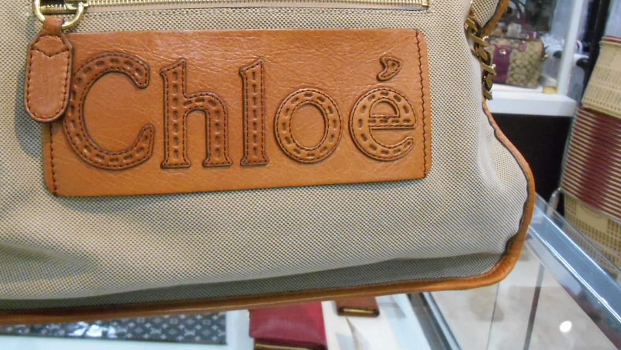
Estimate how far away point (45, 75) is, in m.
0.367
